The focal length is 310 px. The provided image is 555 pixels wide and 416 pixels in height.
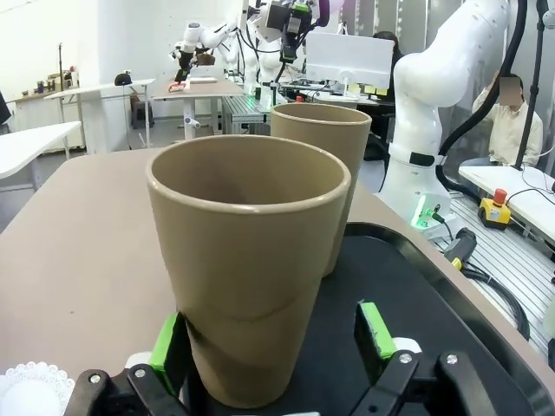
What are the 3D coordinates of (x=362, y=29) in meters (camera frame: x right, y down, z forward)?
(1.359, -2.856, 4.245)

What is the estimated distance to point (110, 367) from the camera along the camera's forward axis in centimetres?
19.5

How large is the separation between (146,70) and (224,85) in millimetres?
2846

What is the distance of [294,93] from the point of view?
228.0cm

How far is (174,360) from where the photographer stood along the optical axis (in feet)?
0.326

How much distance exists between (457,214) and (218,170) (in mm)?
799

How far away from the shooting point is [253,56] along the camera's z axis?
2358mm

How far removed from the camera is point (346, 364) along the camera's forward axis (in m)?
0.216

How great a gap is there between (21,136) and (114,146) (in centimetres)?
284.5

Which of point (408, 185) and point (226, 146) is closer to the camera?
point (226, 146)

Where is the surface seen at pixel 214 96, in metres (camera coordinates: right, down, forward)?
(-0.363, -0.671, 1.744)

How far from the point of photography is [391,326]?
0.823 feet

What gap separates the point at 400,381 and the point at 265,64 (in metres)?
2.023

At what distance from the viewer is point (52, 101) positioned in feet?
9.393

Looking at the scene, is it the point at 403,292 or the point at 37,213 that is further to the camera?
the point at 37,213

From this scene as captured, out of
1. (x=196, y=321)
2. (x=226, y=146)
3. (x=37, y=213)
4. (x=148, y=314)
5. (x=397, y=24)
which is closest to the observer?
(x=196, y=321)

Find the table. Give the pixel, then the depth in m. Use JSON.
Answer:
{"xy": [86, 224], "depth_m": 0.369}

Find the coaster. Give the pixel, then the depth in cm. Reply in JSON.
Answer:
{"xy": [35, 383], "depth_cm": 16.3}

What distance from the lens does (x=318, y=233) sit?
112mm
